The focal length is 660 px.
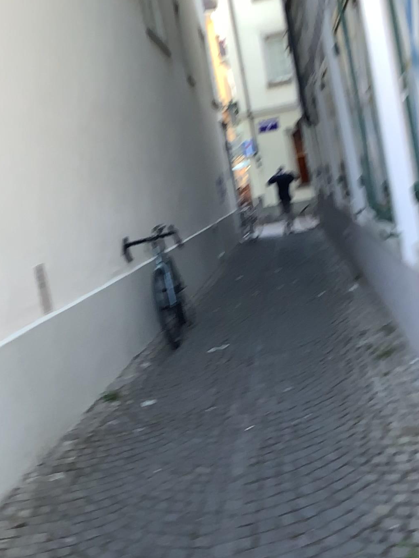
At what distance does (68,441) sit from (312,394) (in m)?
1.38

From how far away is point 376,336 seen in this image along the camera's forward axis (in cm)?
470

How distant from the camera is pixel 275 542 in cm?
233

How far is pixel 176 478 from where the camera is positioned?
302 cm

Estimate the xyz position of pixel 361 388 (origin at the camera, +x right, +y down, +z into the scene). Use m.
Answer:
(0.86, 0.62, 3.69)

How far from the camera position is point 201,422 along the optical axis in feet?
12.1

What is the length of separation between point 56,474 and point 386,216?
2414 mm

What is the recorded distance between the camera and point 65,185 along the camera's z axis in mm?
4532

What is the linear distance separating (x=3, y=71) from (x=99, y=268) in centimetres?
172

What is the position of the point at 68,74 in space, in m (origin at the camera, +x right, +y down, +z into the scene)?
(-1.06, -1.53, 4.87)

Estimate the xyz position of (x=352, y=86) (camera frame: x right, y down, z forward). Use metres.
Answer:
(0.98, -1.32, 4.42)

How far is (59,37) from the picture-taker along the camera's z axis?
188 inches

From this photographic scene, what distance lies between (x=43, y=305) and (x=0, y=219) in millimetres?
641

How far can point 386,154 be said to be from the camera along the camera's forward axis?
3.53 metres

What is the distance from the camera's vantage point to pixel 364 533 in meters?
2.23

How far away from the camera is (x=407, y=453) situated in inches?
108
